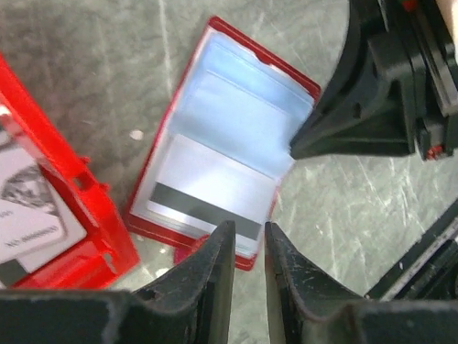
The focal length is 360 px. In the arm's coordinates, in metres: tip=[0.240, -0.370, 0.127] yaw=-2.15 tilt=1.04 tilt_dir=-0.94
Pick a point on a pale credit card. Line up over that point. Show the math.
Pale credit card: at (10, 218)
Where the gripper would land: (172, 221)
Gap right in the picture ≈ -0.093 m
Gap up in the picture ≈ 0.002 m
Picture right, in the arm's axes = (cos(yaw), sin(yaw)) = (cos(-2.15), sin(-2.15)) = (-0.547, -0.837)
Picture up, in the arm's axes = (-sin(yaw), cos(yaw)) = (0.837, -0.547)
Move = gap right * picture right + gap up * picture up = -0.093 * (-0.547, -0.837) + 0.002 * (0.837, -0.547) = (0.053, 0.077) m
Target = tip + move = (0.240, -0.370) + (0.053, 0.077) = (0.293, -0.293) m
Distance to move = sqrt(0.053^2 + 0.077^2) = 0.093 m
Lined up before moving (within 0.02 m)? 0.093 >= 0.02, so no
